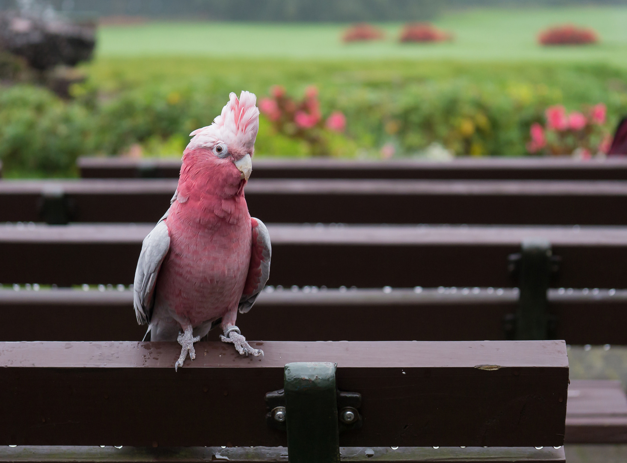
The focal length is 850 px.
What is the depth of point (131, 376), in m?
0.776
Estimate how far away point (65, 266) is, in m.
1.029
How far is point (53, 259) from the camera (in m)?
1.026
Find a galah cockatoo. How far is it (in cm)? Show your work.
Pixel: (206, 240)
Edges: (180, 365), (242, 91)
Size in the image = √((242 − 180)² + (365 − 91)²) = 281 px
True size ≈ 28.0 cm
Distance from the camera = focal length × true size ÷ size in the image = 850 × 28.0 ÷ 281 = 84.7 cm
